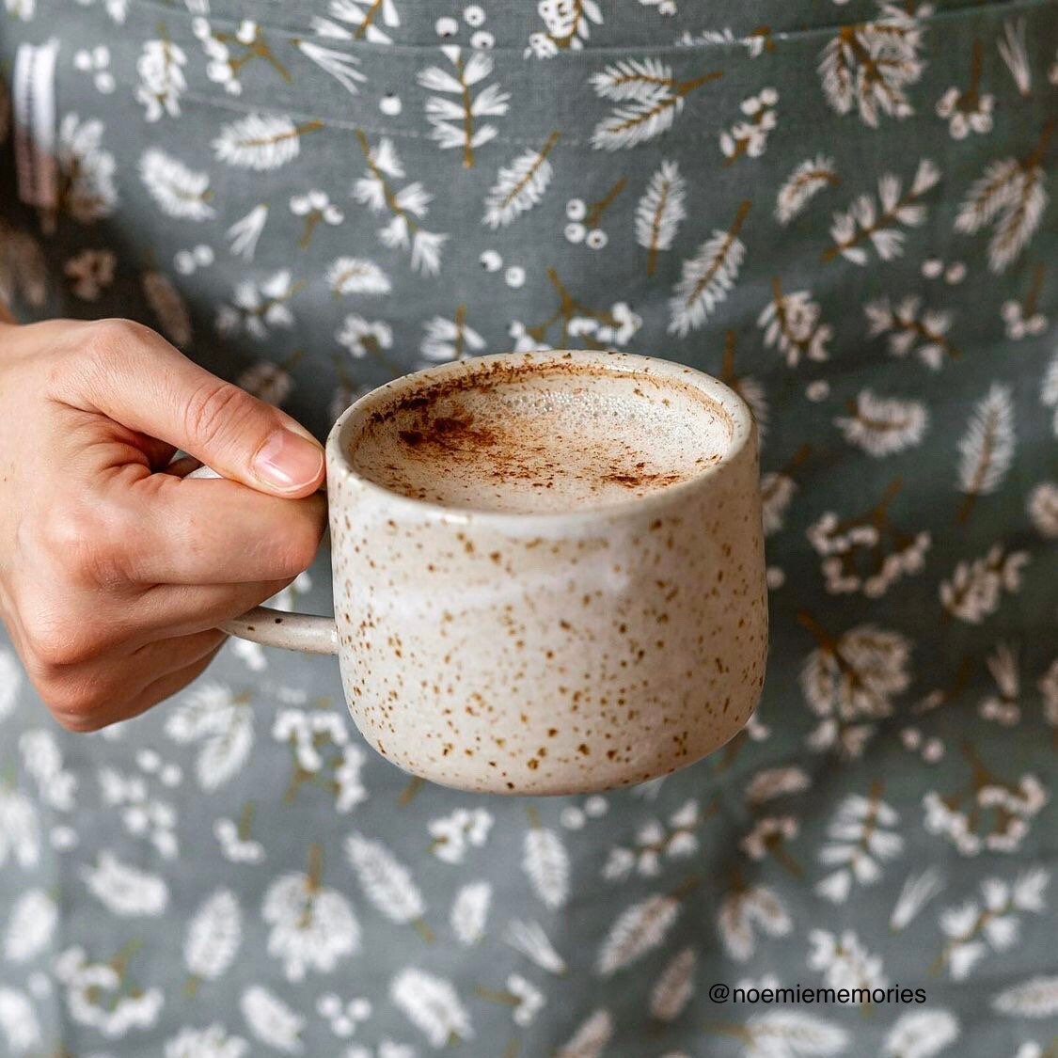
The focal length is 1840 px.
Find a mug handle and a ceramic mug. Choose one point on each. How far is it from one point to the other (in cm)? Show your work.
Mug handle: at (280, 621), depth ≈ 39.5 cm
Ceramic mug: at (544, 609), depth ≈ 34.2 cm
Difference in the image plane ≈ 5.7 cm
Depth difference = 39.5 - 34.2 = 5.3 cm
Distance = sqrt(difference in the image plane^2 + depth difference^2) = sqrt(5.7^2 + 5.3^2) = 7.8 cm
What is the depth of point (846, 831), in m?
0.530
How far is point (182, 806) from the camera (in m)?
0.544
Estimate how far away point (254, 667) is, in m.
0.516
